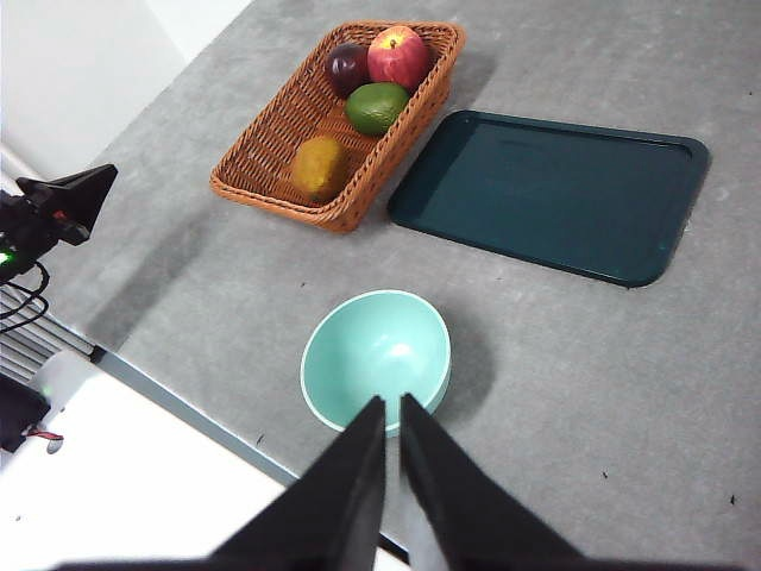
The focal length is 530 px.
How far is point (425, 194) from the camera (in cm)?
55.0
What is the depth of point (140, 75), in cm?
141.5
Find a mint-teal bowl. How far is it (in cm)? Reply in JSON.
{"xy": [375, 356], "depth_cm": 45.9}
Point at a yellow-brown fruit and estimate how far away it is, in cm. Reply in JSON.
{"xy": [319, 168], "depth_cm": 54.7}
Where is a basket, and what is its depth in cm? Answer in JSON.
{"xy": [275, 131], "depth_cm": 63.0}
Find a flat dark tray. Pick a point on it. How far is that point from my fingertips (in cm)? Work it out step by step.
Where the fingertips would meet: at (394, 412), depth ≈ 12.3 cm
Flat dark tray: at (547, 189), depth ≈ 50.3 cm
Forward = object depth - fingertip depth = 50.3 - 12.3 = 38.0 cm
Right of the fingertips ≈ 14.7 cm
Down from the fingertips ≈ -11.8 cm
Distance = √(forward² + right² + down²) = √(38.0² + 14.7² + (-11.8)²) = 42.4 cm
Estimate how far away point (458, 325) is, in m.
0.459
